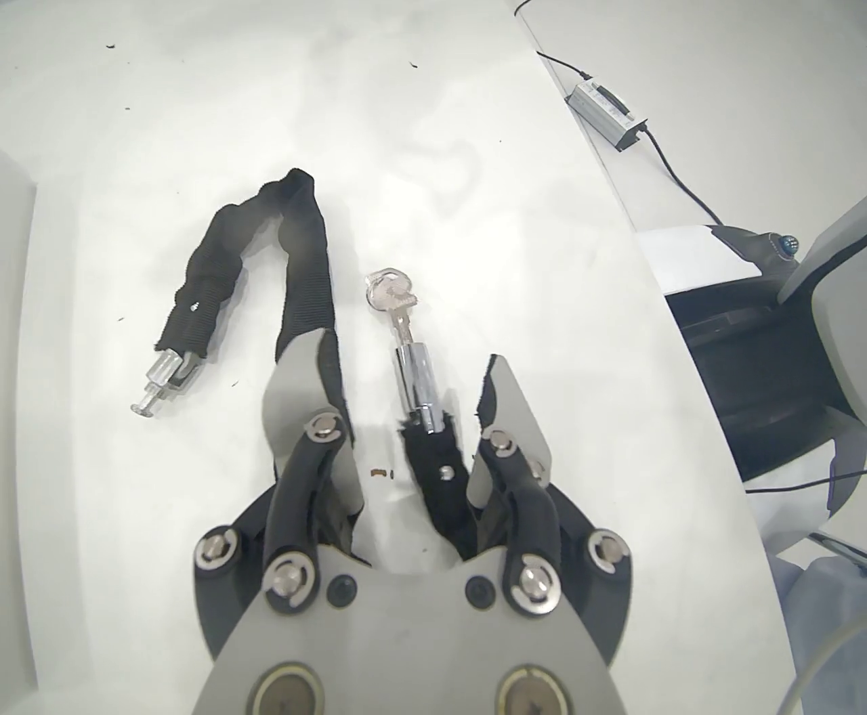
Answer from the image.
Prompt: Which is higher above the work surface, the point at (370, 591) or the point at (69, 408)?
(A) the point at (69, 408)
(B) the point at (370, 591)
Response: B

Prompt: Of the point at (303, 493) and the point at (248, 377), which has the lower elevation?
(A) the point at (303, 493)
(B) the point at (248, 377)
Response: B

